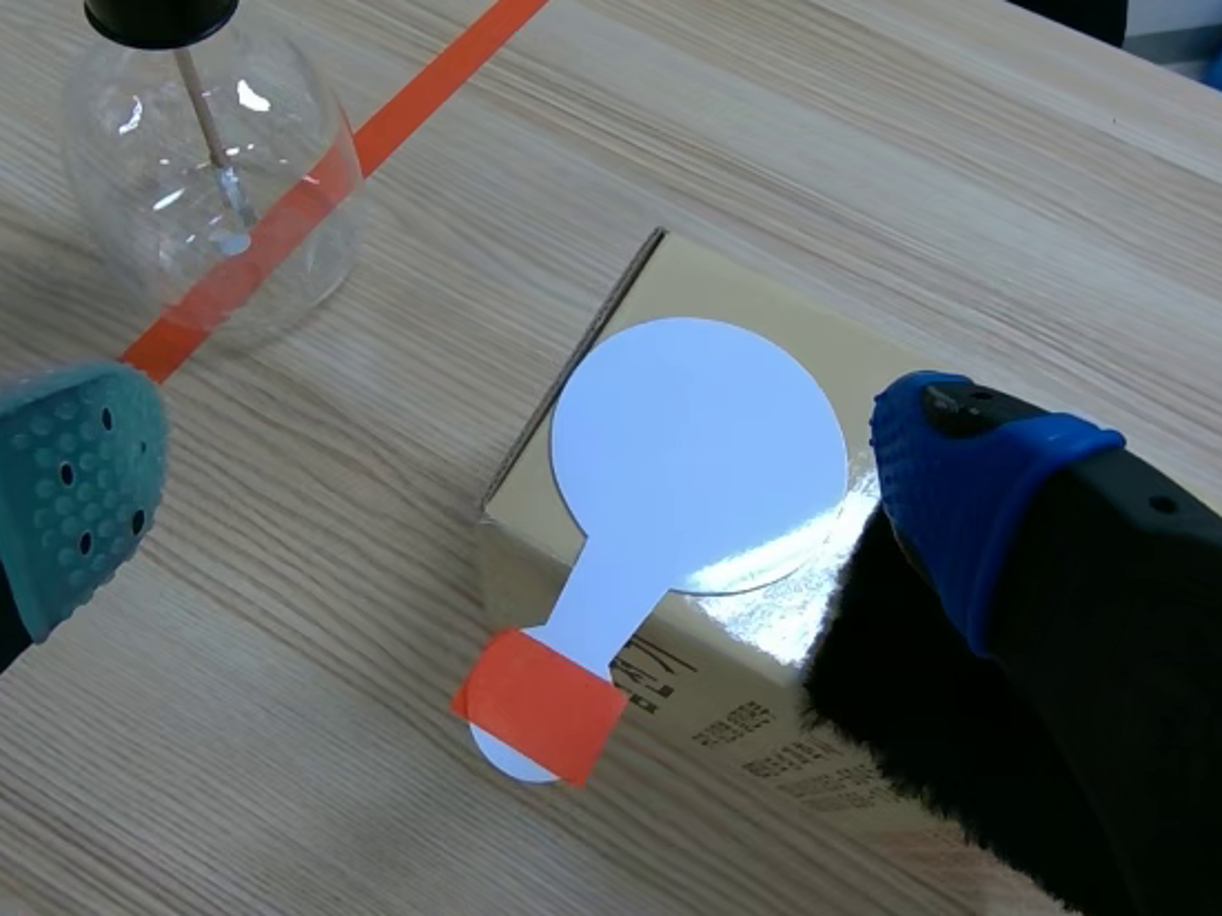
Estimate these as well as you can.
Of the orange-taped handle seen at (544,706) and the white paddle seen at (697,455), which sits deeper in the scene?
The white paddle
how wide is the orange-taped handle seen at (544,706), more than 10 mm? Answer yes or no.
Yes
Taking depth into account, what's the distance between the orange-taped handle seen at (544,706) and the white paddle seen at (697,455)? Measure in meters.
0.065 m
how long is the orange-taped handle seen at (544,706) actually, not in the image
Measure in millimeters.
30 mm
